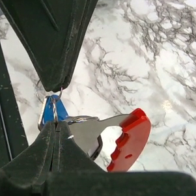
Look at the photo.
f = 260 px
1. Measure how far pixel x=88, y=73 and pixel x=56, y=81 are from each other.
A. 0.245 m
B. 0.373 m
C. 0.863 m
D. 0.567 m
B.
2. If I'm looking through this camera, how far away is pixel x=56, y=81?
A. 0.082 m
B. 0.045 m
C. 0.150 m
C.
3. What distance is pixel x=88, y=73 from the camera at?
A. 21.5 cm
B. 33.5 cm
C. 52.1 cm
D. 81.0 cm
C.
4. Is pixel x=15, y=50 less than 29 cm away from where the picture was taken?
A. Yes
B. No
B.
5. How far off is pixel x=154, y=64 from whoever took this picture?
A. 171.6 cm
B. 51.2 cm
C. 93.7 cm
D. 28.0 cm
B.
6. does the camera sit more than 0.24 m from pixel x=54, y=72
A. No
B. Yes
A.
